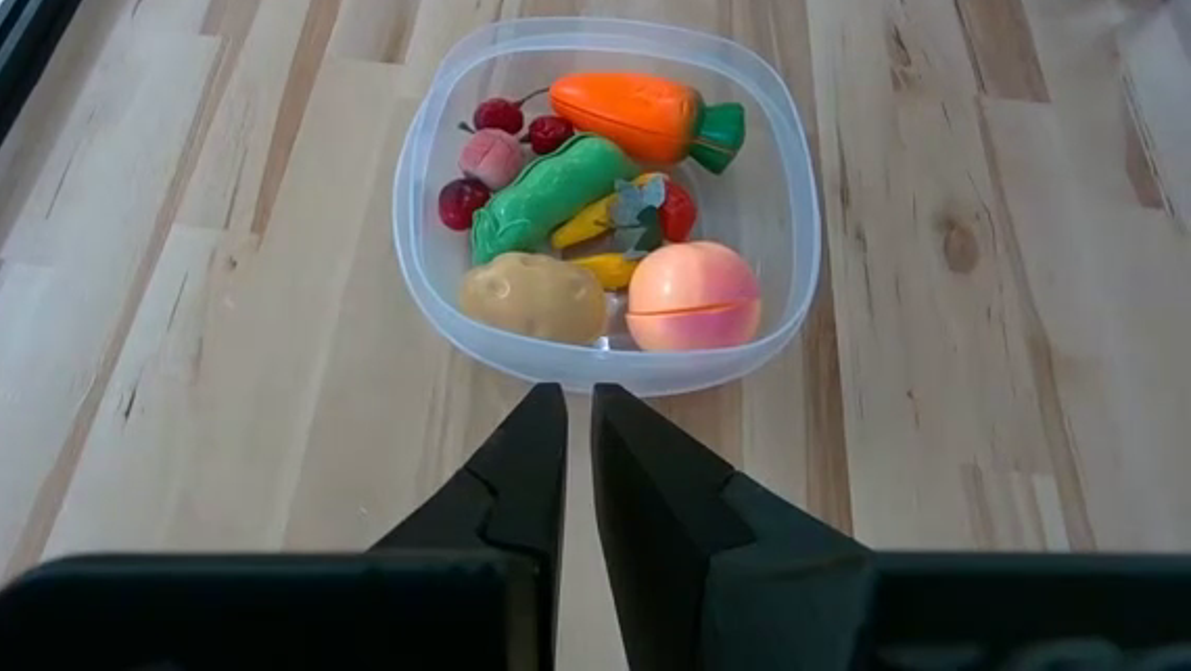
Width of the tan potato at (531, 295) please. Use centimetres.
3.2 centimetres

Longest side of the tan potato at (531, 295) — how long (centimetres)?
6.1 centimetres

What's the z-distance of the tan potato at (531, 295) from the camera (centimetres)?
27.1 centimetres

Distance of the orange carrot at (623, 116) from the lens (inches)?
12.0 inches

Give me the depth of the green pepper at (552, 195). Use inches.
11.5 inches

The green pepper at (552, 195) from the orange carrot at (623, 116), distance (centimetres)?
5.2 centimetres

